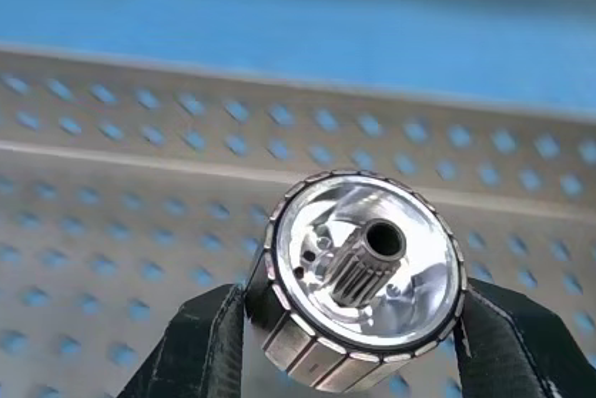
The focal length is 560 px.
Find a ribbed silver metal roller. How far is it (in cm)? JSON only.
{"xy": [358, 281], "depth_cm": 9.2}
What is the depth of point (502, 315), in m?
0.081
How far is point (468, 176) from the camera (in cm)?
19.5
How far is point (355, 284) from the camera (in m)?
0.093
